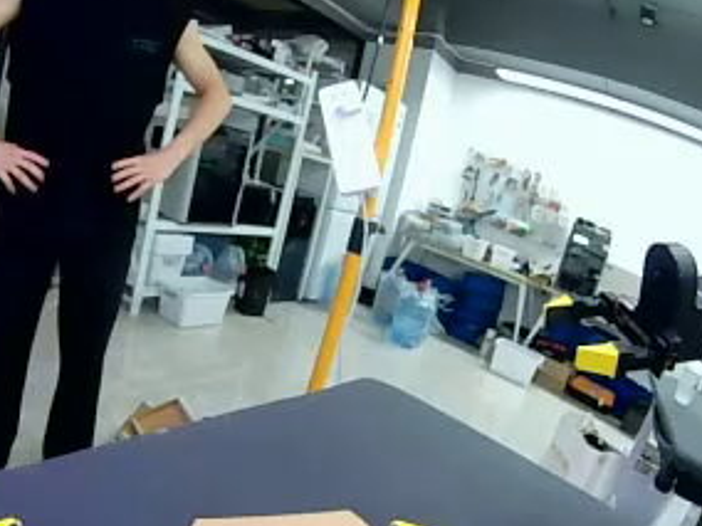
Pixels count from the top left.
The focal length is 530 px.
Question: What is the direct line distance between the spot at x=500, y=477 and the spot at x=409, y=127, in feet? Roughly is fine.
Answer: roughly 15 feet

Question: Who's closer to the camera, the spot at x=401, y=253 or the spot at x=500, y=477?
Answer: the spot at x=500, y=477

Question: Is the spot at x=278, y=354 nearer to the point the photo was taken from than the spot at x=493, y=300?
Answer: yes

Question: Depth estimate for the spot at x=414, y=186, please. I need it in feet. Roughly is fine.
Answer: roughly 16 feet

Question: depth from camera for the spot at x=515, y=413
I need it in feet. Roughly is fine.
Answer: roughly 11 feet

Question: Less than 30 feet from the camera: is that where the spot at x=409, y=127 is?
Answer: yes

